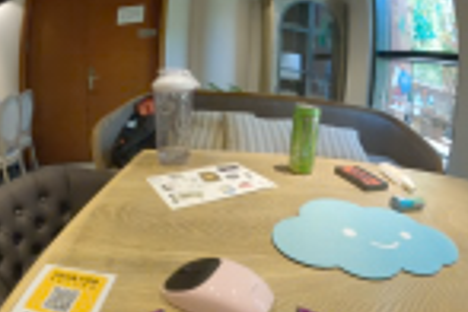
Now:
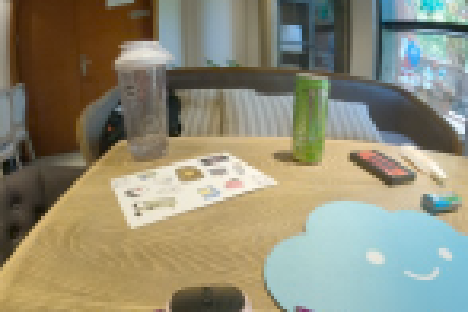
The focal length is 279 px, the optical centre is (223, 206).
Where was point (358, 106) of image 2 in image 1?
[348, 132]
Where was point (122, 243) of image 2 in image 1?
[167, 218]
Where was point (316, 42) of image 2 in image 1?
[313, 70]
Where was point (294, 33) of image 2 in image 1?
[293, 61]
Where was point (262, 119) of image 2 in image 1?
[261, 140]
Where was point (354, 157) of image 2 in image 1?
[339, 171]
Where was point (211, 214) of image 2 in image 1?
[231, 203]
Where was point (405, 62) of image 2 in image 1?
[397, 90]
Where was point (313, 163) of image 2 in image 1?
[305, 174]
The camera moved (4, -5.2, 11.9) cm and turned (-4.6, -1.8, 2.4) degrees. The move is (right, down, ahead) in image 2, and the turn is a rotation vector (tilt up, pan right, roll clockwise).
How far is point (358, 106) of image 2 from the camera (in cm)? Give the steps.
In image 1: (348, 132)
Lens distortion: too large to triangulate
Depth by eye ≈ 127.7 cm
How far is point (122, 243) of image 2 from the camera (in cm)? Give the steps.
In image 1: (167, 218)
Lens distortion: too large to triangulate
Depth by eye ≈ 28.9 cm
